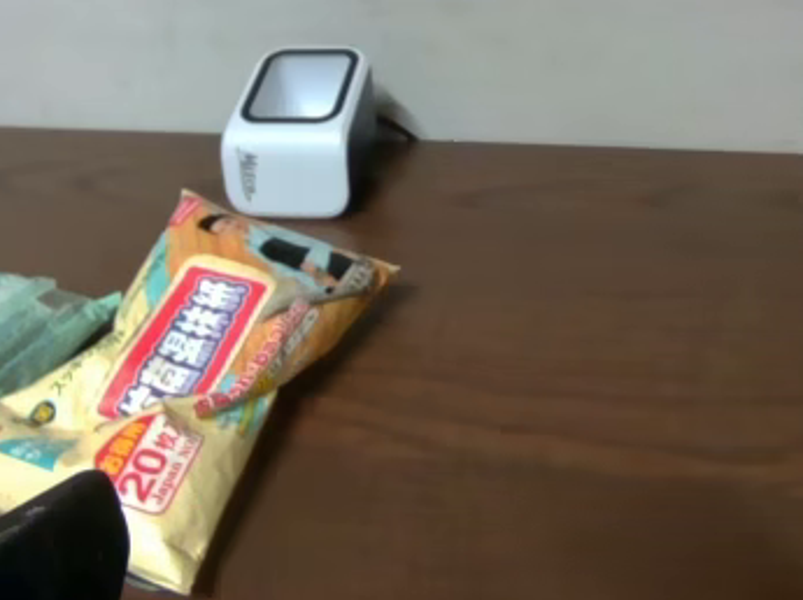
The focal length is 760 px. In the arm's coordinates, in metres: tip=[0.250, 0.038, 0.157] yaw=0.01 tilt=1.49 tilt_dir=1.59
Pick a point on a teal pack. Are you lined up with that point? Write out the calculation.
Teal pack: at (22, 324)
Going straight down, the gripper lands: below the picture
Gap right in the picture ≈ -0.241 m
Gap up in the picture ≈ 0.240 m
Picture right, in the arm's axes = (cos(yaw), sin(yaw)) = (cos(0.01), sin(0.01)) = (1.000, 0.010)
Picture up, in the arm's axes = (-sin(yaw), cos(yaw)) = (-0.010, 1.000)
Move = gap right * picture right + gap up * picture up = -0.241 * (1.000, 0.010) + 0.240 * (-0.010, 1.000) = (-0.243, 0.238) m
New position = tip + move = (0.250, 0.038) + (-0.243, 0.238) = (0.007, 0.276) m
Length of the move = sqrt((-0.243)^2 + 0.238^2) = 0.340 m
Lined up (within 0.02 m)? 0.340 >= 0.02, so no
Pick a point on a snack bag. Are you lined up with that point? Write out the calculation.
Snack bag: at (245, 301)
Going straight down, the gripper lands: below the picture
Gap right in the picture ≈ -0.119 m
Gap up in the picture ≈ 0.222 m
Picture right, in the arm's axes = (cos(yaw), sin(yaw)) = (cos(0.01), sin(0.01)) = (1.000, 0.010)
Picture up, in the arm's axes = (-sin(yaw), cos(yaw)) = (-0.010, 1.000)
Move = gap right * picture right + gap up * picture up = -0.119 * (1.000, 0.010) + 0.222 * (-0.010, 1.000) = (-0.121, 0.221) m
New position = tip + move = (0.250, 0.038) + (-0.121, 0.221) = (0.129, 0.259) m
Length of the move = sqrt((-0.121)^2 + 0.221^2) = 0.252 m
Lined up (within 0.02 m)? 0.252 >= 0.02, so no
